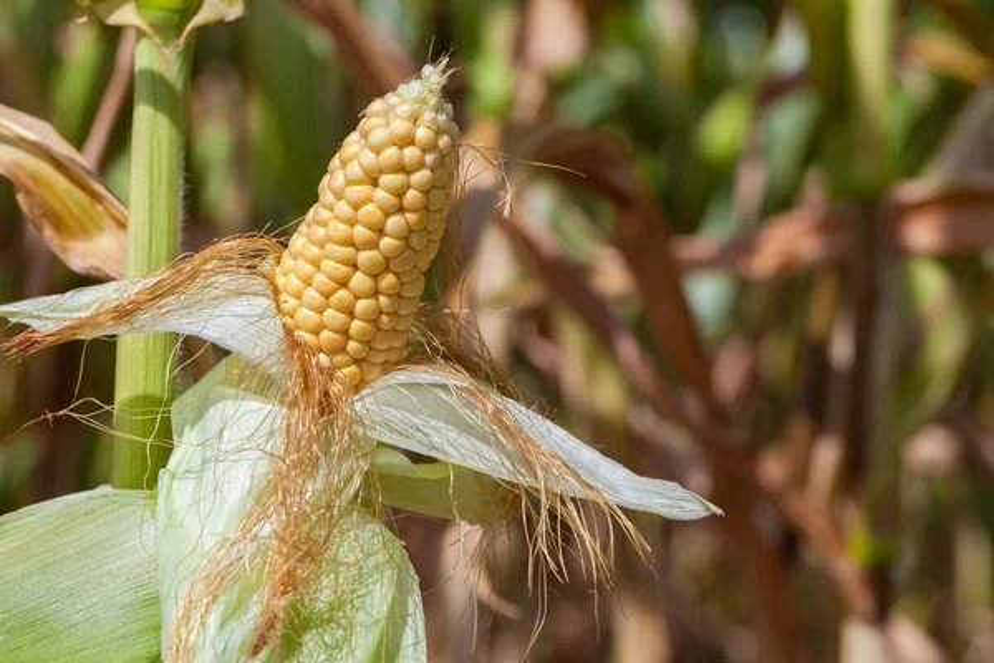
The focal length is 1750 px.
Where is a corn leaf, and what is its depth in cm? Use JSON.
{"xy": [476, 441], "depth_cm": 61.9}
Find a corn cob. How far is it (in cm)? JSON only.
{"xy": [373, 232], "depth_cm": 58.8}
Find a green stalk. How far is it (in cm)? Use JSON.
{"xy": [153, 254], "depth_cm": 63.1}
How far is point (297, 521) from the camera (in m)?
0.610
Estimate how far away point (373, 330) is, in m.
0.613
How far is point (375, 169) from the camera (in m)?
0.578
